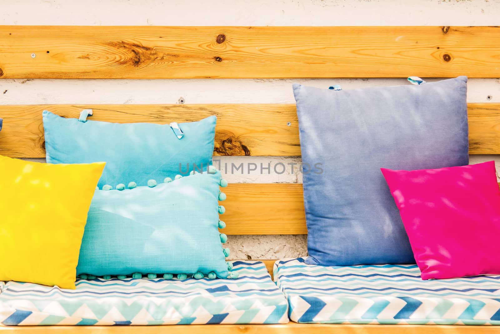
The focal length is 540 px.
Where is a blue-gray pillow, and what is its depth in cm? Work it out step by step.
Location: (361, 157)
Opposite edges: (308, 263), (428, 82)
Size in the image = √((428 − 308)² + (263 − 82)²) = 217 px
Actual size ≈ 64.5 cm
Distance = focal length × actual size ÷ size in the image = 540 × 64.5 ÷ 217 = 160.5 cm
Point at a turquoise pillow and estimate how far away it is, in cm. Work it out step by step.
Location: (130, 147)
Opposite edges: (46, 143), (212, 152)
Size in the image = √((212 − 46)² + (152 − 143)²) = 166 px
Actual size ≈ 49.6 cm
Distance = focal length × actual size ÷ size in the image = 540 × 49.6 ÷ 166 = 161.3 cm
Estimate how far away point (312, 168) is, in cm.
162.4
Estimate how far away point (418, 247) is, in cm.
146.6
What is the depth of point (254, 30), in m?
1.738
